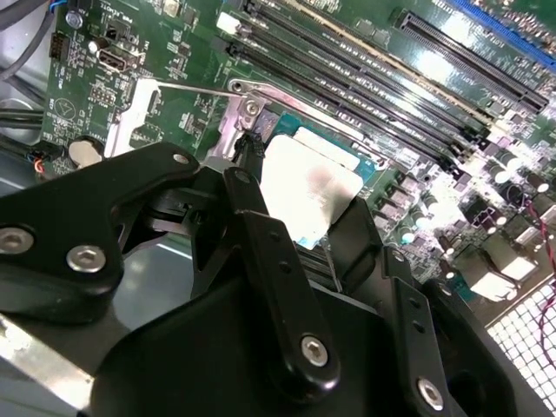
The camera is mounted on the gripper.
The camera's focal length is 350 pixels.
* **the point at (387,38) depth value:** 172 millimetres.
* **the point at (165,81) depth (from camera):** 189 millimetres.
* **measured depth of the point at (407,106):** 188 millimetres.
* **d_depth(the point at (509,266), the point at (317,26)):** 41 millimetres.
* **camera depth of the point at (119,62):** 174 millimetres.
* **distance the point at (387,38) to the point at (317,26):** 36 millimetres.
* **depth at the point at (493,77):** 172 millimetres.
